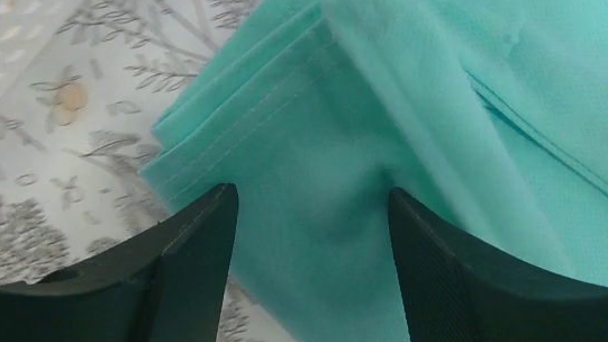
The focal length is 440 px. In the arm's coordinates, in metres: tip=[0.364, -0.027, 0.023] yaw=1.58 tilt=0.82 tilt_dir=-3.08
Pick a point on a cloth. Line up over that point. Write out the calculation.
Cloth: at (468, 50)
Going straight down, the gripper lands at: (309, 194)
Gap right in the image ≈ 0.051 m
Gap up in the image ≈ 0.049 m
Image right, in the arm's axes = (cos(yaw), sin(yaw)) = (cos(1.58), sin(1.58)) = (-0.009, 1.000)
Image up, in the arm's axes = (-sin(yaw), cos(yaw)) = (-1.000, -0.009)
Move = gap right · image right + gap up · image up = 0.051 · (-0.009, 1.000) + 0.049 · (-1.000, -0.009) = (-0.049, 0.051) m
Target = tip + move = (0.364, -0.027) + (-0.049, 0.051) = (0.315, 0.024) m
Distance to move = √((-0.049)² + 0.051²) = 0.071 m
Lined up before moving (within 0.02 m)? 0.071 ≥ 0.02, so no
